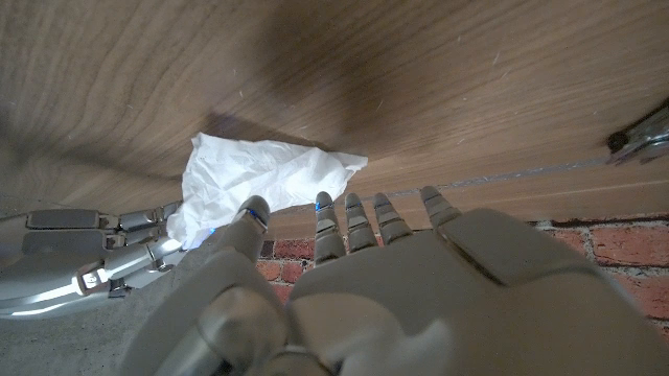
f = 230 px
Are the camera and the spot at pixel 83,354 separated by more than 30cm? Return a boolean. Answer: True
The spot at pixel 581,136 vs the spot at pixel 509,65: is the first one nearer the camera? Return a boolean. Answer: False
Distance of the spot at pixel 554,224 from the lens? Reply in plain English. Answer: It's 42.9cm away.
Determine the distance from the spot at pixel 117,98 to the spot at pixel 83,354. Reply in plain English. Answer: It comes to 80.2cm.
